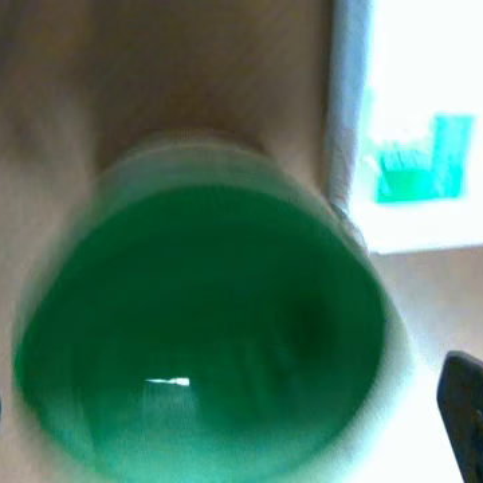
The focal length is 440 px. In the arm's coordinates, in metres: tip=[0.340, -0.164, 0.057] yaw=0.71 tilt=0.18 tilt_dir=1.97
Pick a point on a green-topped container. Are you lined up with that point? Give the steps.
Green-topped container: at (201, 322)
Where the gripper would land: (208, 399)
Gap right in the picture ≈ -0.002 m
Gap up in the picture ≈ 0.024 m
Picture right, in the arm's axes = (cos(yaw), sin(yaw)) = (cos(0.71), sin(0.71)) = (0.758, 0.652)
Picture up, in the arm's axes = (-sin(yaw), cos(yaw)) = (-0.652, 0.758)
Move = gap right * picture right + gap up * picture up = -0.002 * (0.758, 0.652) + 0.024 * (-0.652, 0.758) = (-0.017, 0.017) m
New position = tip + move = (0.340, -0.164) + (-0.017, 0.017) = (0.323, -0.147) m
Distance to move = sqrt((-0.017)^2 + 0.017^2) = 0.024 m
Lined up (within 0.02 m)? 0.024 >= 0.02, so no
